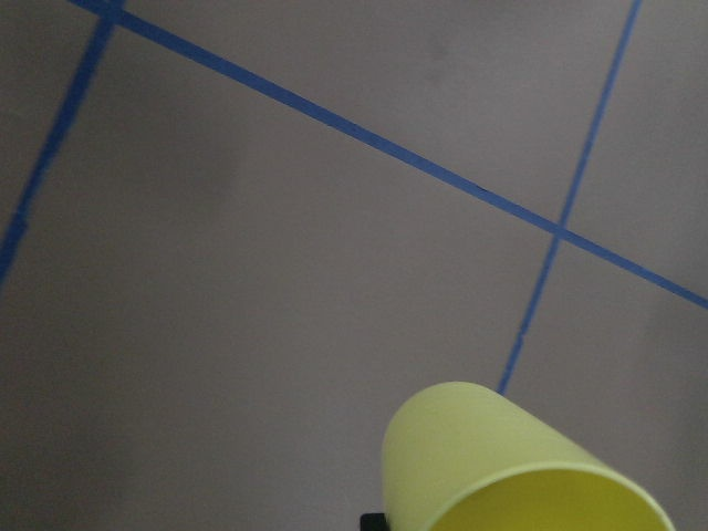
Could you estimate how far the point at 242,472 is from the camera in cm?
38.0

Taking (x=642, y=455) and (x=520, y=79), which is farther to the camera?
(x=642, y=455)

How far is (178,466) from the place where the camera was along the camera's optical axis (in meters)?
0.36

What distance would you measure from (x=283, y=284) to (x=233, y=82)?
0.478ft

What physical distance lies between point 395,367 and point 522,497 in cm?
25.2

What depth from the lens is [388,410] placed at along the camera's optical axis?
422 millimetres

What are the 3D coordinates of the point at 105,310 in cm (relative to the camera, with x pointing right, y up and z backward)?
(-16.2, -2.7, -33.5)

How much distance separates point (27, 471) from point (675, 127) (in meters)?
0.63

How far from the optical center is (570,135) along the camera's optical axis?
469 mm

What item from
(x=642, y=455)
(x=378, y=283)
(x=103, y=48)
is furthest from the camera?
(x=642, y=455)

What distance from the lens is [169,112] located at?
33.9cm

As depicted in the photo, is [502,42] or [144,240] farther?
[502,42]

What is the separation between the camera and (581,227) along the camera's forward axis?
48.4 centimetres

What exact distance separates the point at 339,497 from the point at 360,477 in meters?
0.02

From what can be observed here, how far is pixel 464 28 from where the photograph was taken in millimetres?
417

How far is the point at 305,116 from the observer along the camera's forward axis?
0.37 meters

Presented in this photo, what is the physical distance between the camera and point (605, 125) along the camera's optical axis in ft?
1.59

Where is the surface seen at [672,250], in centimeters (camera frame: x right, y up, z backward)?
(33.1, 1.9, -53.4)

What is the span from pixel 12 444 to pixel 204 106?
0.25m

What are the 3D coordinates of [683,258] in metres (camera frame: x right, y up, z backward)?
(0.347, 0.011, -0.542)

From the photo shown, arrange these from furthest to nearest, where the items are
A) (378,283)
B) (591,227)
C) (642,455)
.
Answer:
(642,455) → (591,227) → (378,283)

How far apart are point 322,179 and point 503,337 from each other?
217mm

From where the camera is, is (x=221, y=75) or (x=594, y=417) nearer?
(x=221, y=75)
